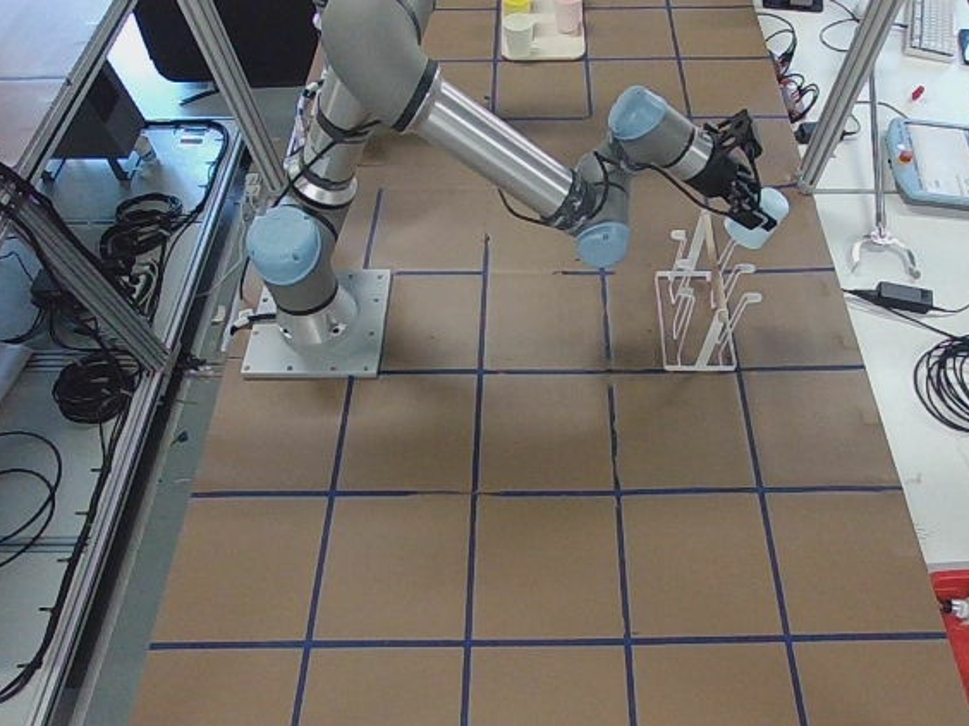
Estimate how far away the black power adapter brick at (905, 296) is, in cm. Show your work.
Opposite edges: (877, 292), (933, 300)
Physical span ≈ 11.7 cm
Apparent span = sqrt((933 - 877)^2 + (300 - 292)^2) = 57 px
Focal length ≈ 630 px
Depth = focal length * physical span / apparent span = 630 * 11.7 / 57 = 129.3 cm
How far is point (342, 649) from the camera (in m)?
0.942
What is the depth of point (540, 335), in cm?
122.1
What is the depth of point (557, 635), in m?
0.950
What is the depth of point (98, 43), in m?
1.682
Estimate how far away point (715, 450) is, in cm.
109.5
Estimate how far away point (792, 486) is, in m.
1.059
